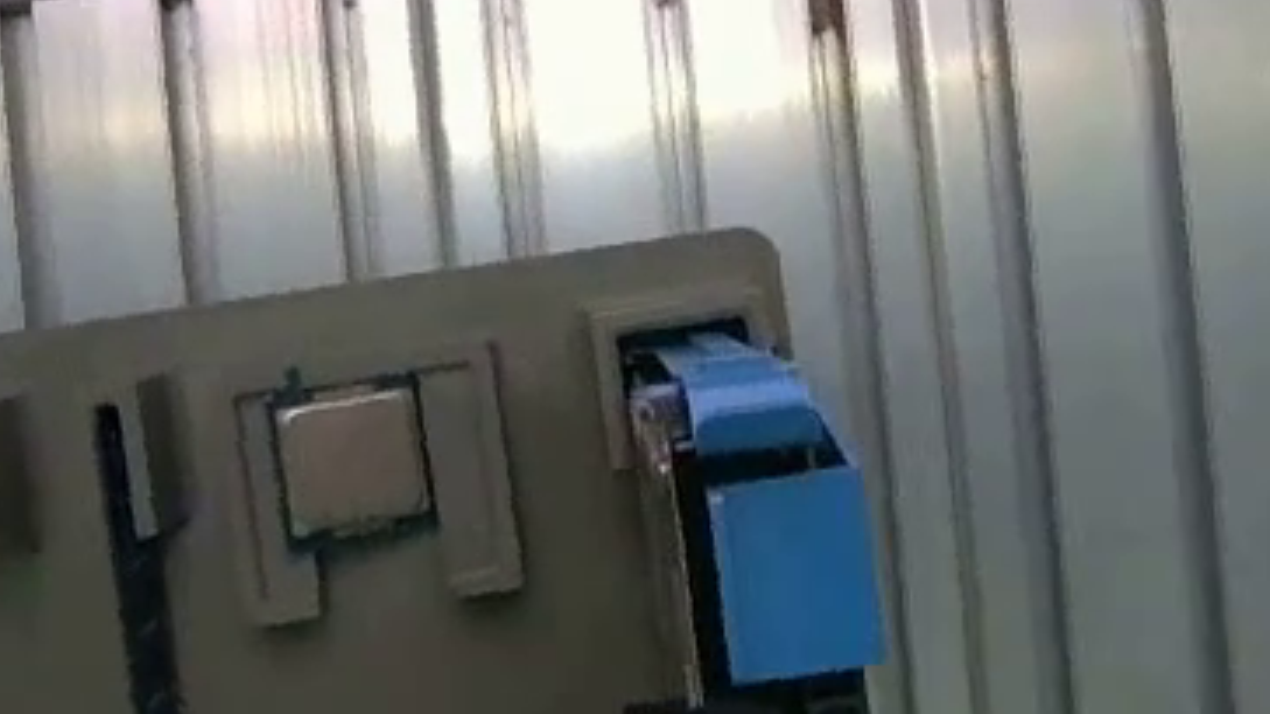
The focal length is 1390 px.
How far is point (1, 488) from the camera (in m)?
0.313
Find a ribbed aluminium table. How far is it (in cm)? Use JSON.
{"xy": [1243, 257], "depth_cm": 34.7}
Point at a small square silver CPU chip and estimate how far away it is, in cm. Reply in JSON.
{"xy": [351, 460], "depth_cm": 32.1}
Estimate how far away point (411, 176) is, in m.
0.343
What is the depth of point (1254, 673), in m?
0.344
